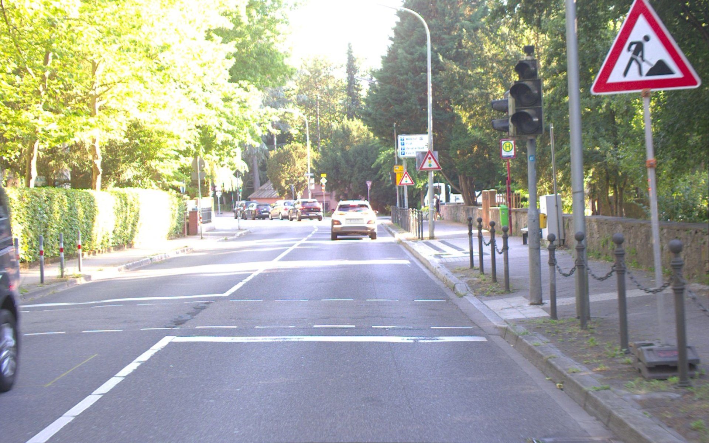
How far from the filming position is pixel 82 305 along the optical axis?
67.5 ft

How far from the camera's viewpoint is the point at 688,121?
2479cm

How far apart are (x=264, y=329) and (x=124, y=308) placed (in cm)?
459

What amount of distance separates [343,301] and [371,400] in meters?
9.84

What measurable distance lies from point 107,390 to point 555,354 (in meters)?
4.21

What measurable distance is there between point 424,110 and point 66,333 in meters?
57.9

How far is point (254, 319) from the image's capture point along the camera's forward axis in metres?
16.5

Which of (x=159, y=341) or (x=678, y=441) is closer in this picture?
(x=678, y=441)

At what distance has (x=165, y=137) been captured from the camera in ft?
181

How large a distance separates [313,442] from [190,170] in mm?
60328

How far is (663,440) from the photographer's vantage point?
772 cm

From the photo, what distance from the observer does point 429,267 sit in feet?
97.7

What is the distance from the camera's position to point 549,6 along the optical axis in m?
25.2

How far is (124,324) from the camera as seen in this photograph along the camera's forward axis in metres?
16.4

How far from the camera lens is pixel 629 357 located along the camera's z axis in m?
10.7

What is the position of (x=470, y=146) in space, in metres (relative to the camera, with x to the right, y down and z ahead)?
(6.23, -3.69, 66.51)

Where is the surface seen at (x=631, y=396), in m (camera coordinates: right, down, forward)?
(2.04, 1.31, 9.27)

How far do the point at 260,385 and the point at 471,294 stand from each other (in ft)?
32.9

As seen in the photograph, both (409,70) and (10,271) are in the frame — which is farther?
(409,70)

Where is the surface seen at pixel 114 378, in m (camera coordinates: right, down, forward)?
(-2.10, 1.42, 11.17)

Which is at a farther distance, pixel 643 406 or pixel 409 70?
pixel 409 70

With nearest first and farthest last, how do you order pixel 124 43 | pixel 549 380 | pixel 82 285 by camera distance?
pixel 549 380
pixel 82 285
pixel 124 43

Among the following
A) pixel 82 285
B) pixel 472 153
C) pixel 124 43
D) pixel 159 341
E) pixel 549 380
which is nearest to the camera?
pixel 549 380
